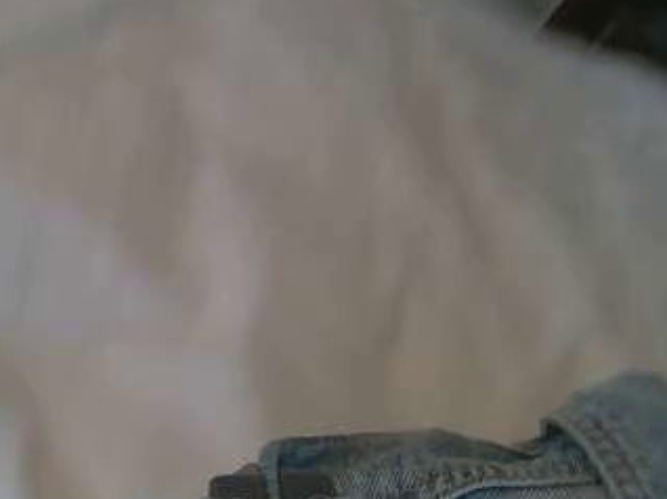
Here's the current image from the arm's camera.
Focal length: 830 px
Question: Camera-to-pixel <334, 401> range? Round it. Don't use digits.
Answer: Forty-five centimetres

Question: what depth is pixel <42, 118> at
Round it. Don't use digits.
Answer: Forty-eight centimetres

Question: need distance pixel <525, 328> to pixel <391, 158>
Round it. Don't use digits.
Answer: Eighteen centimetres

